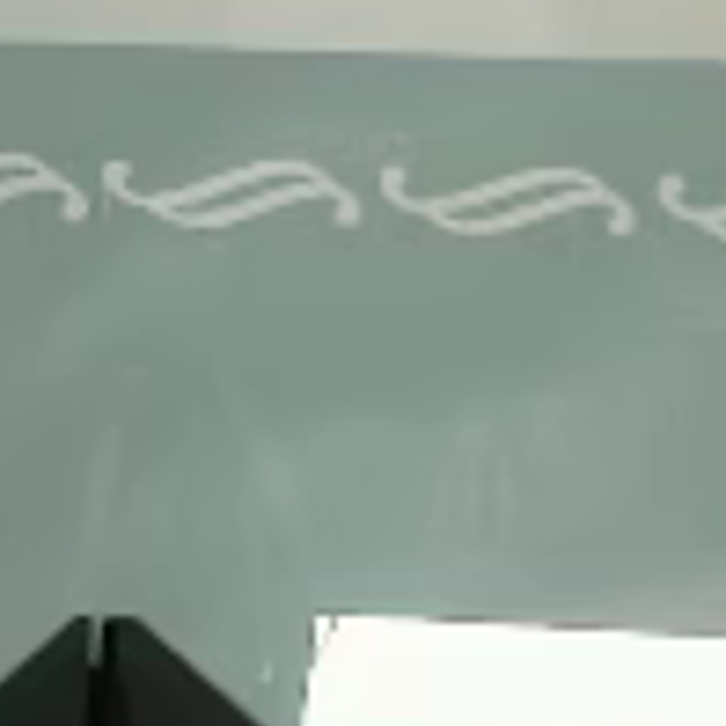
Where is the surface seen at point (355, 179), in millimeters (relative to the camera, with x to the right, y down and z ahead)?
(-1, -25, 235)

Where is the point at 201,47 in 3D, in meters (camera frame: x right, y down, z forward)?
(-0.021, -0.042, 0.224)

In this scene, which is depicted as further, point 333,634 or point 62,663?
point 333,634

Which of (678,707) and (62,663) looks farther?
(678,707)

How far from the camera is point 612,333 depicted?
0.824ft

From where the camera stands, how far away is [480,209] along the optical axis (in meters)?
0.240

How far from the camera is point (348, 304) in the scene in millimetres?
243

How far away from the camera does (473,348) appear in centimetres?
24.9

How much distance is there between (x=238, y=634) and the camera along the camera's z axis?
10.39 inches

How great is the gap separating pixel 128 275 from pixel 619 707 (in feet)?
0.357

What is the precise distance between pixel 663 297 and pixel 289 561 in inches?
2.65

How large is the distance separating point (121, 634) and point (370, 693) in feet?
0.299

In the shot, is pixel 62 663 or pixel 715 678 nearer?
pixel 62 663

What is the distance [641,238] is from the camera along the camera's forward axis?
246mm

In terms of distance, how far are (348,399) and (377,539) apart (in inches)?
0.96

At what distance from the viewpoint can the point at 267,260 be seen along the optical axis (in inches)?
9.38

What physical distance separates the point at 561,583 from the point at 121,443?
2.85 inches

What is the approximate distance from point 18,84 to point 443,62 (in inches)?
2.26

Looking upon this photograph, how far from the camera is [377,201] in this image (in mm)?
237

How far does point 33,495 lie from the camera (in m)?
0.248

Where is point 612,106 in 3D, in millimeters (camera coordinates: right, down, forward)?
(33, -35, 237)
